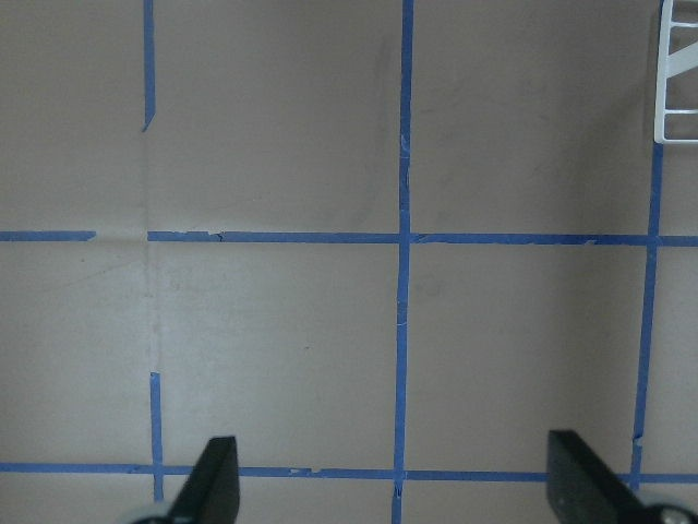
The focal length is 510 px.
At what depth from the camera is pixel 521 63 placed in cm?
47.3

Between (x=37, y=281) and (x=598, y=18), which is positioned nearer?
(x=598, y=18)

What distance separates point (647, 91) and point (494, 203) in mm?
175

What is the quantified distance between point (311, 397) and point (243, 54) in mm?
339

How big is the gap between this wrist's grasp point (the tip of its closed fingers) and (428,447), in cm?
38.0

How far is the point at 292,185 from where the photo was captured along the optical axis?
0.488m

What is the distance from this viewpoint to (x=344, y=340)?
19.78 inches

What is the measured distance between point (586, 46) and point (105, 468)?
629mm

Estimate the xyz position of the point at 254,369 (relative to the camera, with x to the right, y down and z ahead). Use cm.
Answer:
(-9.7, 10.7, 50.7)

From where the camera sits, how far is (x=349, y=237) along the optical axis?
49.2 cm

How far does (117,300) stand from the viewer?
0.503 m

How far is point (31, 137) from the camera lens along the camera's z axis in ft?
1.601

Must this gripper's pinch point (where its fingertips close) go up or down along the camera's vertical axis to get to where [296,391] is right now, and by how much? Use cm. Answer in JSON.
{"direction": "down", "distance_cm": 7.2}

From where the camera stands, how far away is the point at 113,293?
502 mm

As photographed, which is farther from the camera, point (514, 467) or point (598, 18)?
point (514, 467)

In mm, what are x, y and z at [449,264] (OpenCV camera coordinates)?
(96, 3, 493)

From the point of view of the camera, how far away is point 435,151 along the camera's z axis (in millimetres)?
482

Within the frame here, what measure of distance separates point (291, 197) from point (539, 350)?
0.286 metres

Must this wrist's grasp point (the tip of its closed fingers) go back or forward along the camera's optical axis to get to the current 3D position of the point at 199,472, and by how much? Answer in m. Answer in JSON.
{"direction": "back", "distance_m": 0.036}

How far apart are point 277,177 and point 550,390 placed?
34.0cm

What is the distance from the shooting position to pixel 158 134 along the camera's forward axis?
486 millimetres

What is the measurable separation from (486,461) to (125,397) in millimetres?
370

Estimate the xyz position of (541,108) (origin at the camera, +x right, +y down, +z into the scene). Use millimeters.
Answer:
(179, -144, 477)

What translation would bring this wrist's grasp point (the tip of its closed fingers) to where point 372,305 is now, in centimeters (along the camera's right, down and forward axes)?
(0.9, -1.5, 33.8)
